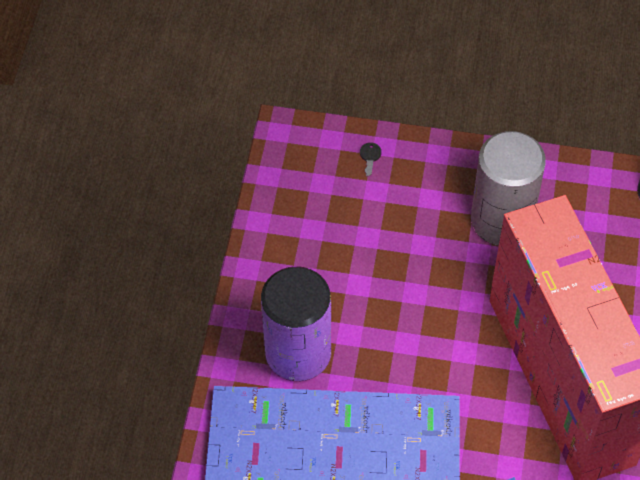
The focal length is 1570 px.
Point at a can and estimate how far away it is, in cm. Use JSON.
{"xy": [505, 181], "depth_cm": 154.6}
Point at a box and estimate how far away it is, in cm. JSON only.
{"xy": [570, 337], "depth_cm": 140.2}
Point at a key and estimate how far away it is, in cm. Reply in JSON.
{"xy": [370, 155], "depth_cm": 170.6}
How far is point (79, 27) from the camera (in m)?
2.974
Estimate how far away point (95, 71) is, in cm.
292.0
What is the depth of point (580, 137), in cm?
283.3
